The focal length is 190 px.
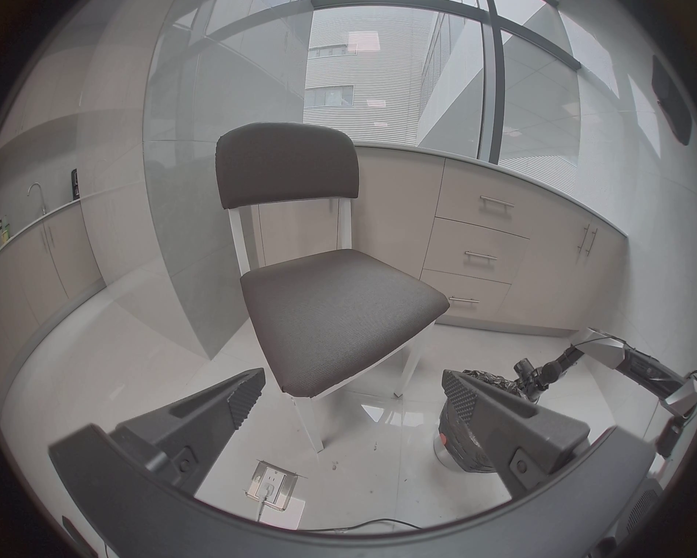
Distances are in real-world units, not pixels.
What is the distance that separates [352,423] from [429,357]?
1.466 feet

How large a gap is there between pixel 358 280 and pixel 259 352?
1.986 ft

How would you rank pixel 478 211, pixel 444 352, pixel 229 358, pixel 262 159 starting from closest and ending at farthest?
pixel 262 159, pixel 478 211, pixel 229 358, pixel 444 352

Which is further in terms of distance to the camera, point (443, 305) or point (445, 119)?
point (445, 119)

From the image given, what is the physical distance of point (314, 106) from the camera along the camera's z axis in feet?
3.194

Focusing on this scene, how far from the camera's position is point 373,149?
0.598 meters

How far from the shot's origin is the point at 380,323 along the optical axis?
30.7 centimetres

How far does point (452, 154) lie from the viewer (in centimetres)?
54.5

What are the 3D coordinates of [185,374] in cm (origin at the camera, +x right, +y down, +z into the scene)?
(-66.6, 38.8, 57.5)

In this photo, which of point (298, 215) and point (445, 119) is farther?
point (445, 119)

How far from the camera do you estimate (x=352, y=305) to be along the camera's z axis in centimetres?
34.4

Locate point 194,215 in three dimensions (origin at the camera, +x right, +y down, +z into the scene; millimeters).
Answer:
(-510, -211, 504)

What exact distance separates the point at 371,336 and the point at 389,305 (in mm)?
88

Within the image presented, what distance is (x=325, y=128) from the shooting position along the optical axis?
1.434ft

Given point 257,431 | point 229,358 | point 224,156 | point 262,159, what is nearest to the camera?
point 224,156

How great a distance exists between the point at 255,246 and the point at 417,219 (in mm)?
754

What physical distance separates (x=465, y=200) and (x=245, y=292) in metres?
0.773

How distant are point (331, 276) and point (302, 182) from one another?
256 millimetres

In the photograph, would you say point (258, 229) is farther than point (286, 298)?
Yes

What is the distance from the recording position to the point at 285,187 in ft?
1.410

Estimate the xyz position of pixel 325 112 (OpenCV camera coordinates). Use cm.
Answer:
(-15.2, -108.2, 98.7)

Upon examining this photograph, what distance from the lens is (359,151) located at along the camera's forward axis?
0.609 m

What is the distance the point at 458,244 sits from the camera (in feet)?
2.296
